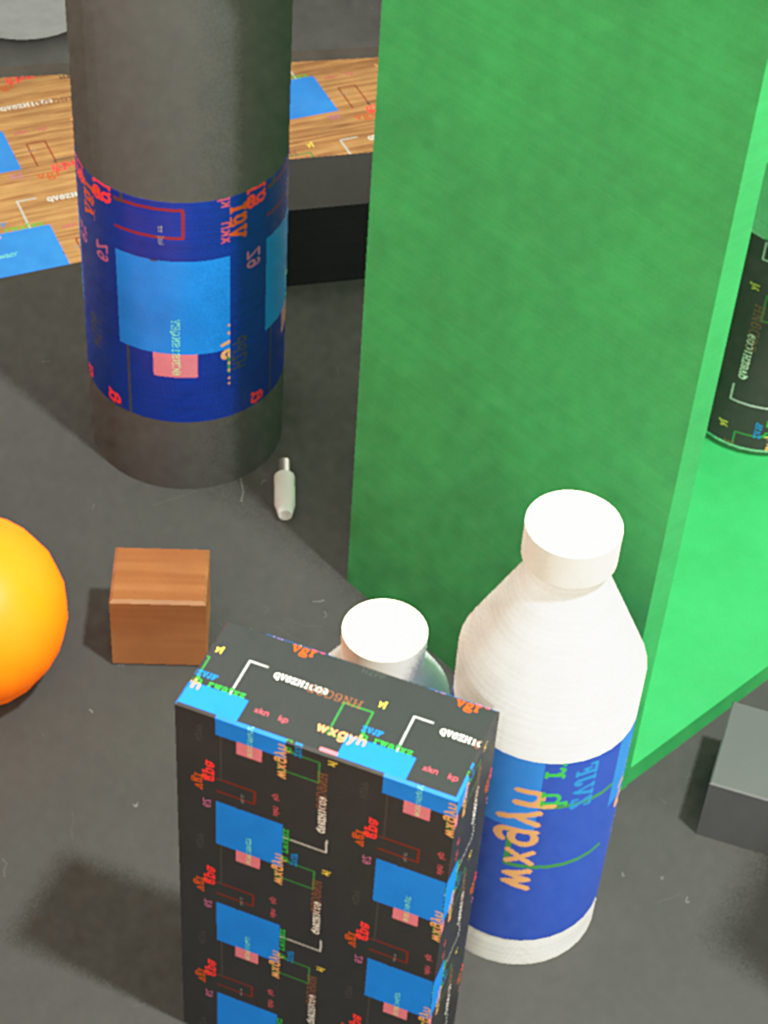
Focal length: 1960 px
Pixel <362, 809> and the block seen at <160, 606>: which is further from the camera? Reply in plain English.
The block seen at <160, 606> is more distant.

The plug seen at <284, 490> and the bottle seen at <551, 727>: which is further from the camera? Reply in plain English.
The plug is more distant.

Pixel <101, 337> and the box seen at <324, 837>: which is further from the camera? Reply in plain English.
Pixel <101, 337> is more distant.

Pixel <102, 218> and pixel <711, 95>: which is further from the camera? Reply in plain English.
Pixel <102, 218> is more distant.

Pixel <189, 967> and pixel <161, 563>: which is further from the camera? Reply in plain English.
Pixel <161, 563> is more distant.

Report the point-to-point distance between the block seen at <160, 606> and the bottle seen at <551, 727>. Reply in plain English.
I'd say 21.7 cm.

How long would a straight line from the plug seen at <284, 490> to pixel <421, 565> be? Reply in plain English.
It's about 10.2 cm.

